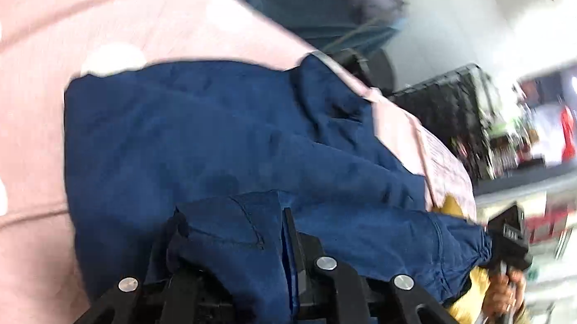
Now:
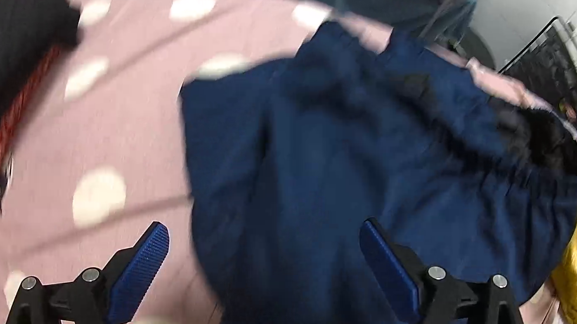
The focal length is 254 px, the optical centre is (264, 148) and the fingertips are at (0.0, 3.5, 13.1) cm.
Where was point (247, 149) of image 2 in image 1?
[130, 167]
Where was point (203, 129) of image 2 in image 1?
[86, 136]
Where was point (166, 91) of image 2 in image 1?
[54, 80]
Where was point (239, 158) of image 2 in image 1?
[121, 177]
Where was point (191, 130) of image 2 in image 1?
[73, 135]
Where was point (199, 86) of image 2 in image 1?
[89, 82]
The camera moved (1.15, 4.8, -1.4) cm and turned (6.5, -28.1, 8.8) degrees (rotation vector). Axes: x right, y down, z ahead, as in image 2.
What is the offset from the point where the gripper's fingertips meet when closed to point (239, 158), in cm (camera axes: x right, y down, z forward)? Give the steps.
In image 1: (121, 177)
Lens distortion: too large to triangulate
Depth by eye ≈ 20.3 cm
Right of the camera = (x − centre x) × depth ÷ focal length = (239 − 264) × 20.3 ÷ 254 = -2.0 cm
Down from the camera = (y − centre y) × depth ÷ focal length = (158 − 148) × 20.3 ÷ 254 = 0.8 cm
From the fingertips = (right, down, depth) − fingertips = (-2.0, 0.8, 20.3) − (0.0, 3.5, 13.1) = (-2.0, -2.7, 7.2) cm
Between the fingers? no
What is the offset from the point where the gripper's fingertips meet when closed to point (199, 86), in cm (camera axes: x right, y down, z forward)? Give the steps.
In image 1: (89, 82)
Lens distortion: noticeable, but triangulation still works here
With the camera's turn undone = (89, 82) rotated by (-6.5, 28.1, -8.8) degrees = (232, 135)
Parallax in y = 135 − 86 = 49 px
Pixels from centre = 135 − 148 = -13 px
Depth = (focal length × move down − pixels from centre × move ahead) ÷ parallax = (254 × 4.8 − (-13) × (-1.4)) ÷ 49 = (1219.2 − 18.2) ÷ 49 = 1201 ÷ 49 = 24.5 cm
Right of the camera ≈ -6.6 cm
Down from the camera ≈ -6.3 cm
From the fingertips = (right, down, depth) − fingertips = (-6.6, -6.3, 24.5) − (0.0, 3.5, 13.1) = (-6.6, -9.8, 11.4) cm
Between the fingers? no
